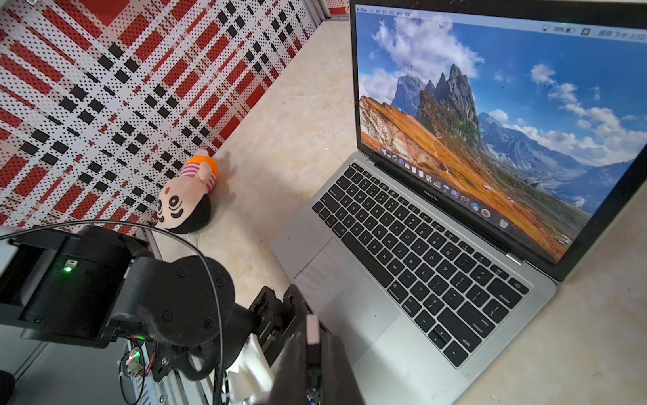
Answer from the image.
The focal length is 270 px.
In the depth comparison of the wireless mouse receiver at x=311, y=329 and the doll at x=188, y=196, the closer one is the wireless mouse receiver.
